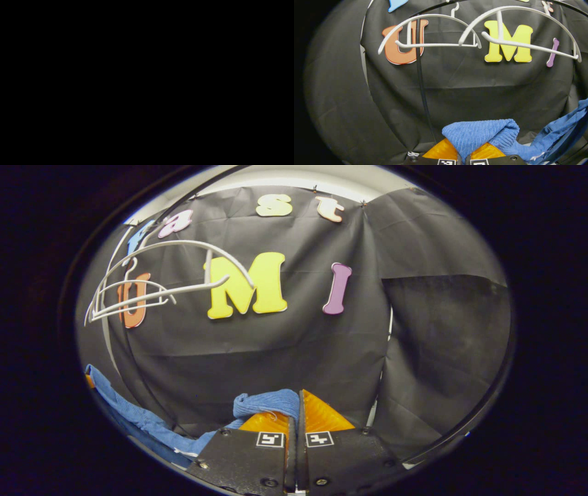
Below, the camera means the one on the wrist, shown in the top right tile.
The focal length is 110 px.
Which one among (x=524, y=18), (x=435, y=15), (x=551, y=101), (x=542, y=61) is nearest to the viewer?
(x=435, y=15)

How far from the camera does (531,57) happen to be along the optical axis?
483 mm

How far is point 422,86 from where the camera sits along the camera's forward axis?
1.418 feet

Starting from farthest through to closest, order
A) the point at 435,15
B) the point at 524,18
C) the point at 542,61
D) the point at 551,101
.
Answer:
1. the point at 551,101
2. the point at 542,61
3. the point at 524,18
4. the point at 435,15

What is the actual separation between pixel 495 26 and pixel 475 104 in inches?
22.12

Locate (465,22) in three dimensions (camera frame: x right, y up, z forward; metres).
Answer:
(0.113, 0.378, 0.487)

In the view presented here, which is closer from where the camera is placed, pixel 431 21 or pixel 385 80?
pixel 431 21

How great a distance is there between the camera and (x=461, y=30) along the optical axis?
0.500 m

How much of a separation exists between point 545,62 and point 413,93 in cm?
95.3

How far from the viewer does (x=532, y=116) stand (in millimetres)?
634

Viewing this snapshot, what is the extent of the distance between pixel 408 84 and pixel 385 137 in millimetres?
570

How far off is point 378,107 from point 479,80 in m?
0.751

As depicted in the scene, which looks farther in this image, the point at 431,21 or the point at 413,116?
the point at 413,116

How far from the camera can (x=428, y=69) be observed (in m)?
0.606

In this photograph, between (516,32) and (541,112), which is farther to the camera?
(541,112)

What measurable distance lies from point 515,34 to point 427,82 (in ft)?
2.045

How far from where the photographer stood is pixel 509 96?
60.1cm

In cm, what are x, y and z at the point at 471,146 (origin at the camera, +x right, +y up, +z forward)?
(2.6, -7.3, 8.5)

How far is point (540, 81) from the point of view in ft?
1.707

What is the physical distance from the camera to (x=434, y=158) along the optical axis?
7.4cm

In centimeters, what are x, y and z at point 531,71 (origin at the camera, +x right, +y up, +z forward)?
(58.2, 9.2, 51.2)

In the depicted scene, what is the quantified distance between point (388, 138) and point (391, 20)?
0.985 meters

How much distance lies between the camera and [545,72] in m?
0.489
